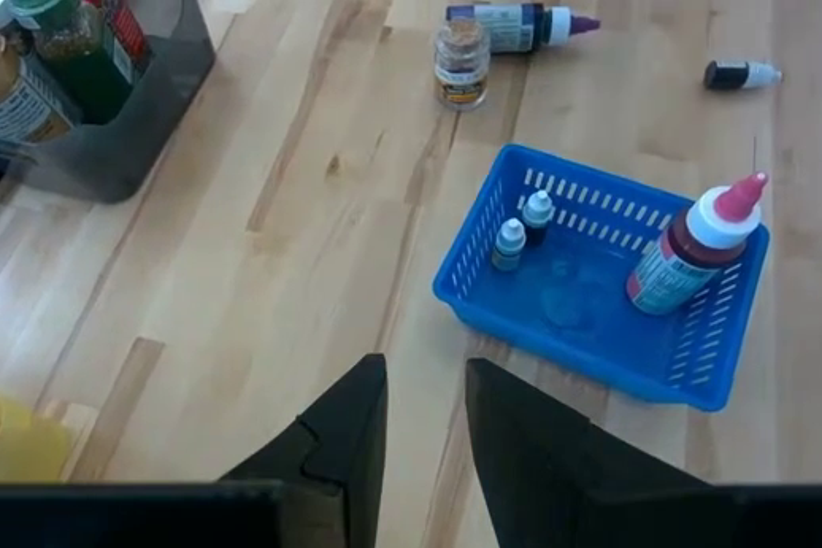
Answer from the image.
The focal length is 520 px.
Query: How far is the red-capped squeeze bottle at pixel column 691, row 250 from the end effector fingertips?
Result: 206 millimeters
